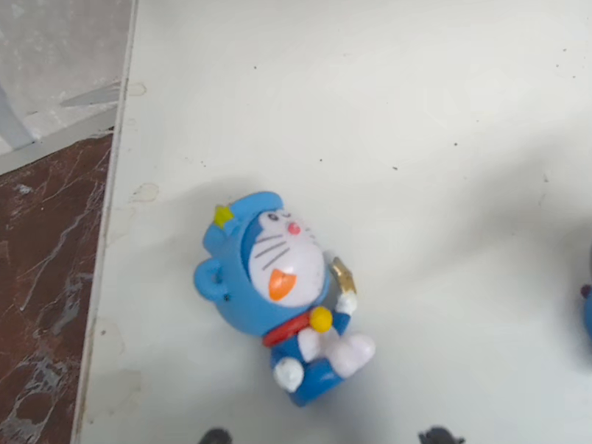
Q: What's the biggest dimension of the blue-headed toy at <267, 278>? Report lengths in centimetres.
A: 4.6 centimetres
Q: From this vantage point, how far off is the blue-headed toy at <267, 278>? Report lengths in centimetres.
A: 11.0 centimetres
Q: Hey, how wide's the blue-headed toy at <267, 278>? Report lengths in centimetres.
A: 2.6 centimetres
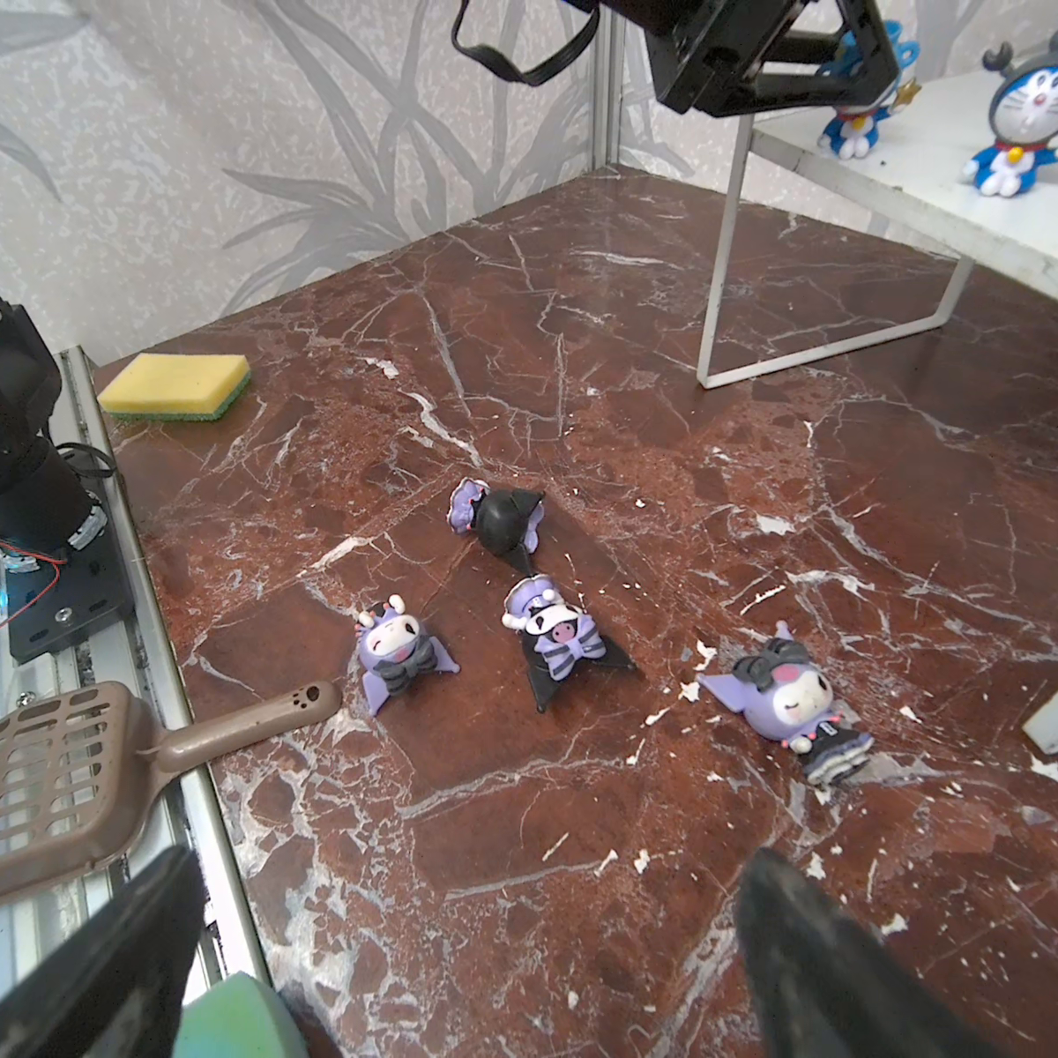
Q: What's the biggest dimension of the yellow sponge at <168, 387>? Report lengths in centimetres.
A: 12.6 centimetres
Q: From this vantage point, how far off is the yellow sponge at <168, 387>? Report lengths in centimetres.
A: 52.3 centimetres
